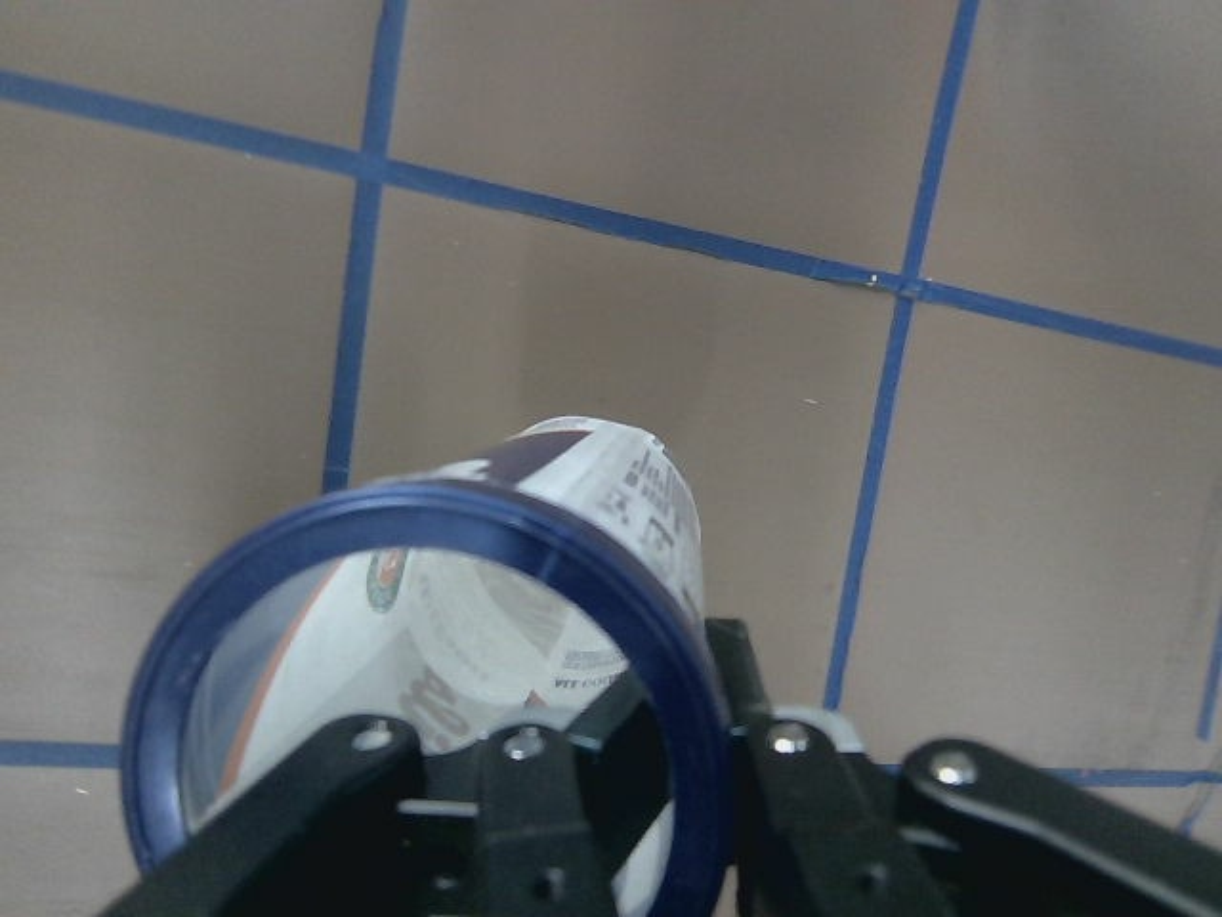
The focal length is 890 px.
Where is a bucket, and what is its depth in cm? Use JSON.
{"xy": [489, 587], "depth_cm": 19.7}
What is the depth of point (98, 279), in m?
0.325
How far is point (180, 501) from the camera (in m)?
0.339
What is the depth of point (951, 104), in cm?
41.2
